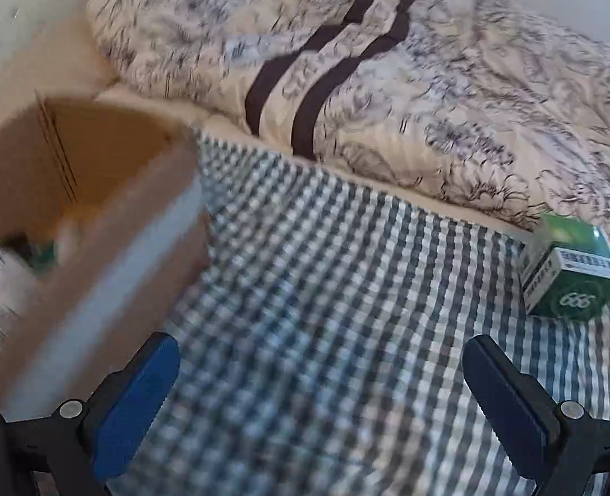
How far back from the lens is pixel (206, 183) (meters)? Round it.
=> 0.40 meters.
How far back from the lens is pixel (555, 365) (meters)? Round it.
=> 0.25 meters.
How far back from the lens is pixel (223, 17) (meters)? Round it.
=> 0.56 meters.
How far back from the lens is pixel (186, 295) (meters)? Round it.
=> 0.29 meters.
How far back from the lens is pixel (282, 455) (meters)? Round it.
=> 0.21 meters.
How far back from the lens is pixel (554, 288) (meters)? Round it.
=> 0.25 meters.
